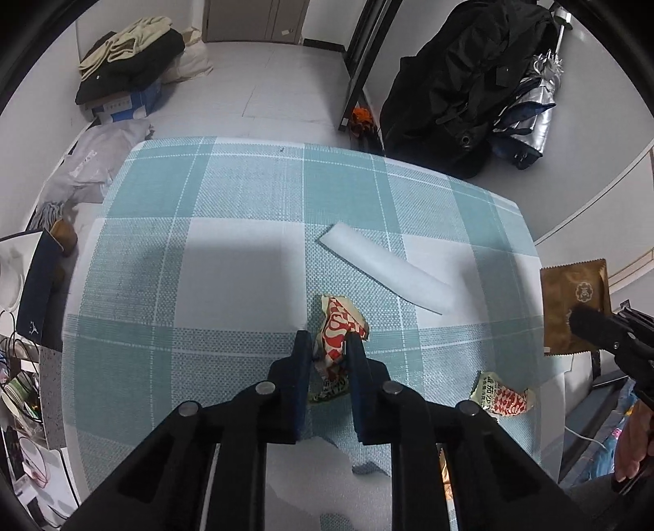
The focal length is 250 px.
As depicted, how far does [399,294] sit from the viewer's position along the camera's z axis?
0.510 ft

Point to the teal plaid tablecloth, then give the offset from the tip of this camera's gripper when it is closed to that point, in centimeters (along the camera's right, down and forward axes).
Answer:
[204, 213], offset (-7.7, -7.7, 1.2)

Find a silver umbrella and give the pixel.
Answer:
(536,110)

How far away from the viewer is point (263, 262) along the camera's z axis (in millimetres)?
141

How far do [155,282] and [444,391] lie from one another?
0.189 metres

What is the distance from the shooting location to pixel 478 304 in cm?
17.1

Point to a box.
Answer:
(139, 102)

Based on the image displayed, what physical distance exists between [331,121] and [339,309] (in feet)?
3.401

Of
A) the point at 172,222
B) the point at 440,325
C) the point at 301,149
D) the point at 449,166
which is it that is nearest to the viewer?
the point at 172,222

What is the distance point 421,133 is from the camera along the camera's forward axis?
0.331 m

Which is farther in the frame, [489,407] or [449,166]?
[449,166]

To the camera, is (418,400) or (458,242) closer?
(418,400)

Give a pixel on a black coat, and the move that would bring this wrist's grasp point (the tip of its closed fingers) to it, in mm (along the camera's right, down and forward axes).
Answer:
(462, 82), offset (190, -310, 101)

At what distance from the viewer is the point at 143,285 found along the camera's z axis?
11.6 cm

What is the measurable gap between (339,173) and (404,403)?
0.167m

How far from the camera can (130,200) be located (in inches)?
5.17

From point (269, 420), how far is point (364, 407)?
0.030m

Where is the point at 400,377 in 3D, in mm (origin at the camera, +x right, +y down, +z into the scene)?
(44, 58, 136)

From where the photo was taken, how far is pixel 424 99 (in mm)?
291

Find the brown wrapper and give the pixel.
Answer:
[572,294]

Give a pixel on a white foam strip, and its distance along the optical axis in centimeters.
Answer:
[384, 269], 15.4 centimeters

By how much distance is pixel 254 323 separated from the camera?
127 millimetres

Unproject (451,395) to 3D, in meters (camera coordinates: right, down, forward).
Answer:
(0.083, 0.077, 0.138)
